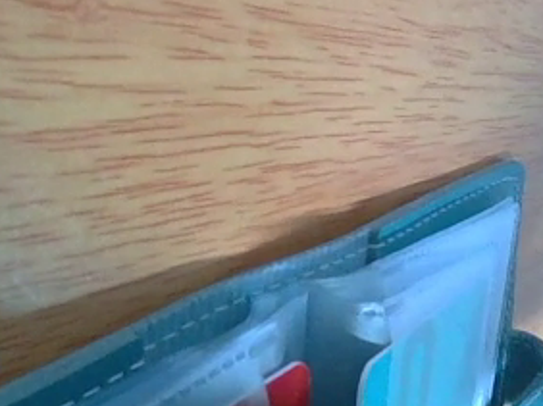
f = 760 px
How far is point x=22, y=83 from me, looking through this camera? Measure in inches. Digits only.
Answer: 2.6
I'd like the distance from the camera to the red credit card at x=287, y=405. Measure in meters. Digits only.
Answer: 0.087
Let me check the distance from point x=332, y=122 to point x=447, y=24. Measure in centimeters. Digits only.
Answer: 3.2
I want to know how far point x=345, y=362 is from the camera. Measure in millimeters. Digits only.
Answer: 91
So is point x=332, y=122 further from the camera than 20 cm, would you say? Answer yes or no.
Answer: no
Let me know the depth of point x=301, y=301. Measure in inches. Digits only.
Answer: 3.6
